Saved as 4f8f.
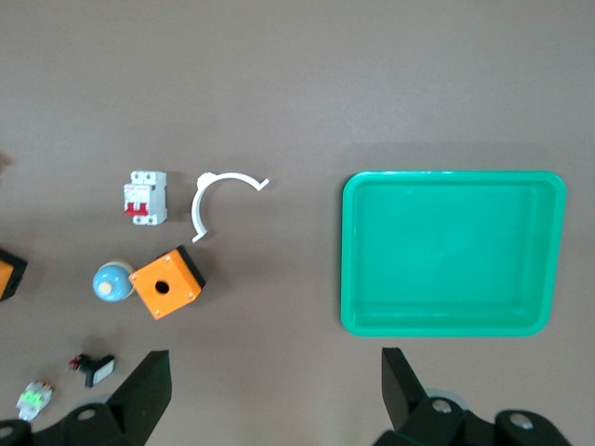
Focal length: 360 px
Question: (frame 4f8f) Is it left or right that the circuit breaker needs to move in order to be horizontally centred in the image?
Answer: Right

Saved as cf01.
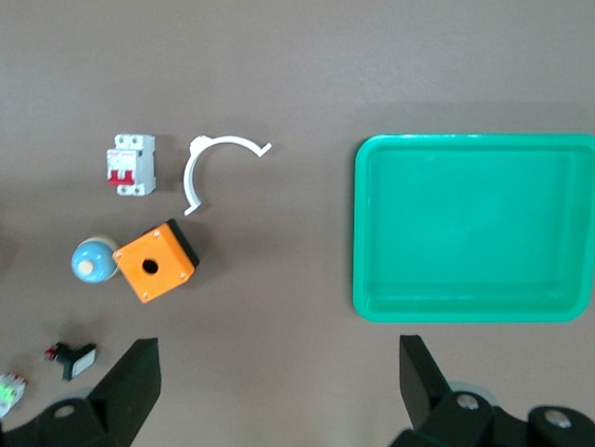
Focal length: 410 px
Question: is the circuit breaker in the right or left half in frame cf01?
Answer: Left

